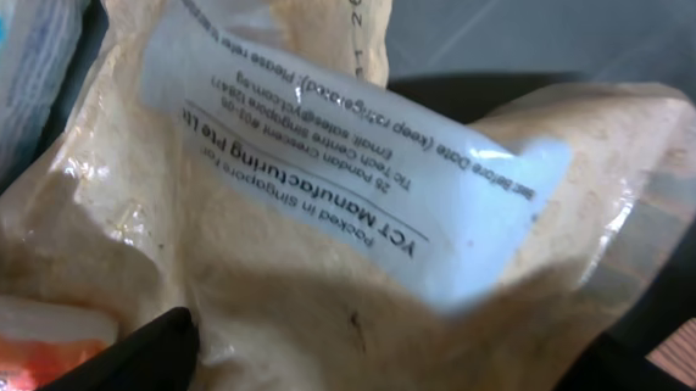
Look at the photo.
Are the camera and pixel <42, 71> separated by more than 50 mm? yes
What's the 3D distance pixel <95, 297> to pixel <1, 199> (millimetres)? 33 mm
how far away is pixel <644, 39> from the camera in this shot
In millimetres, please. 110 mm
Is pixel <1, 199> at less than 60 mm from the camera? no
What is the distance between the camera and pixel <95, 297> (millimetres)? 97 mm
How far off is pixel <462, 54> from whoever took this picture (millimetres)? 110 mm
